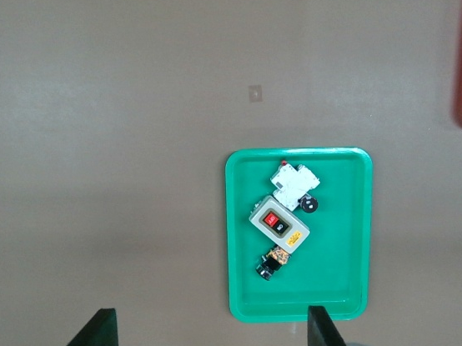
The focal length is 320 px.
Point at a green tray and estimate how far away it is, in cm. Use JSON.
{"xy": [325, 274], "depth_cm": 63.1}
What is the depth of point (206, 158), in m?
0.599
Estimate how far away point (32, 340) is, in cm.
65.5
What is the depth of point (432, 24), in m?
0.563
